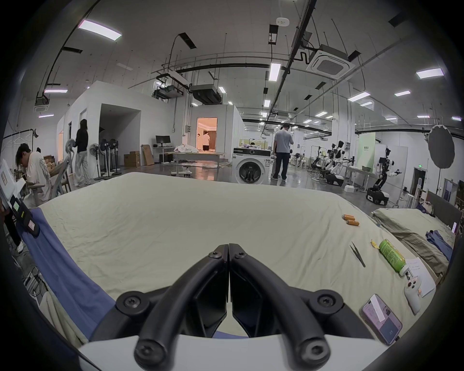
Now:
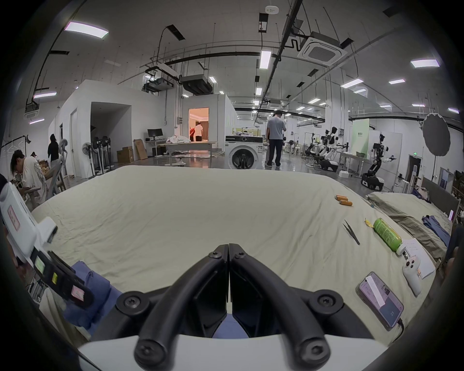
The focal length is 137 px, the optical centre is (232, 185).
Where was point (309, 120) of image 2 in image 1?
[315, 133]
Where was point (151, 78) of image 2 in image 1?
[162, 85]
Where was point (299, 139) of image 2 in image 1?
[305, 153]
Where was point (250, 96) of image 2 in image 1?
[258, 108]
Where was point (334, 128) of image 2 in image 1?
[341, 142]
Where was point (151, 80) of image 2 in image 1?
[162, 87]
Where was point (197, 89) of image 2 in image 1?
[206, 99]
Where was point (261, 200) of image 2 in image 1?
[270, 219]
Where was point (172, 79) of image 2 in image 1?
[182, 87]
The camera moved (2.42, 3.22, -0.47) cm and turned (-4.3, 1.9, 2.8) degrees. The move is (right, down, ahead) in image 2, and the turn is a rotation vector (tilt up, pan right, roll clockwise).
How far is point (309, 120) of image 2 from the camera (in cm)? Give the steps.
Same point in image 1: (315, 133)
Lens distortion: too large to triangulate
Depth ≈ 678.3 cm
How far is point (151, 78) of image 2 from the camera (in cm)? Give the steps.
Same point in image 1: (162, 85)
Lens distortion: too large to triangulate
Depth ≈ 411.8 cm
